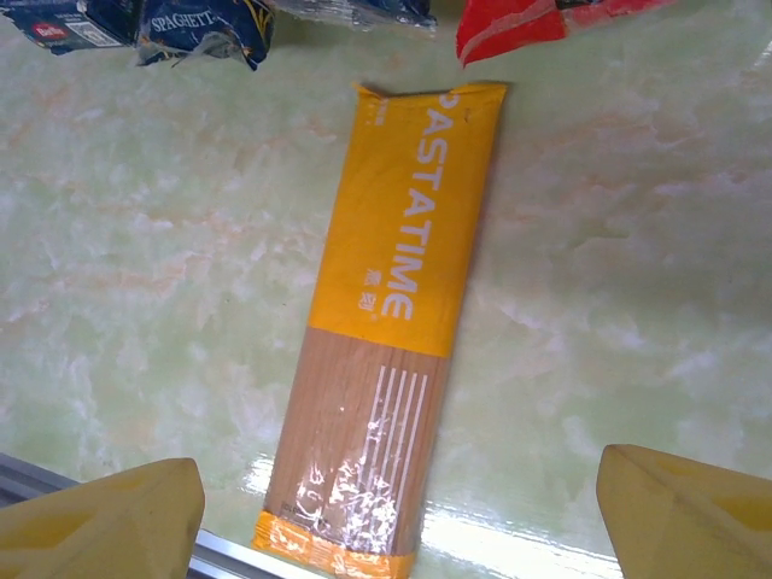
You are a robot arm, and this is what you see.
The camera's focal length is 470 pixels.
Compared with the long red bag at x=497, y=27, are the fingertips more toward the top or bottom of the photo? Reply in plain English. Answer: The fingertips are closer to the bottom edge than the long red bag at x=497, y=27.
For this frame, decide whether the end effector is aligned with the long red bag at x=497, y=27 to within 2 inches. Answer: no
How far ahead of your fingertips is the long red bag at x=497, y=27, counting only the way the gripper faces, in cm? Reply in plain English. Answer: In the pointing direction, the distance still to close between the jaws and the long red bag at x=497, y=27 is 14.3 centimeters.
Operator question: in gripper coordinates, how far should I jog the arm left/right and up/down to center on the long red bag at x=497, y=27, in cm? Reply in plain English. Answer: To line the gripper up with the long red bag at x=497, y=27 in its own frame, it should move 4.1 centimeters right and 8.9 centimeters up.
